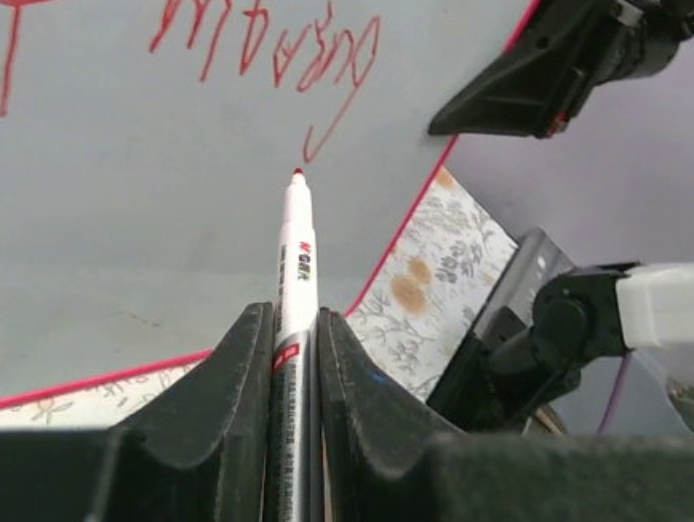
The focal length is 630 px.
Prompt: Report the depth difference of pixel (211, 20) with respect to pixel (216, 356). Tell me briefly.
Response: Pixel (211, 20) is 140 millimeters farther back.

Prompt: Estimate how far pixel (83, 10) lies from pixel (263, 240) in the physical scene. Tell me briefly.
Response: approx 175 millimeters

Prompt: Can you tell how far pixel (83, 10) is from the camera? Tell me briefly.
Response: About 212 millimeters from the camera.

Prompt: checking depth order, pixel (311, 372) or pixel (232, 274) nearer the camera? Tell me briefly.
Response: Pixel (311, 372), by the look of it.

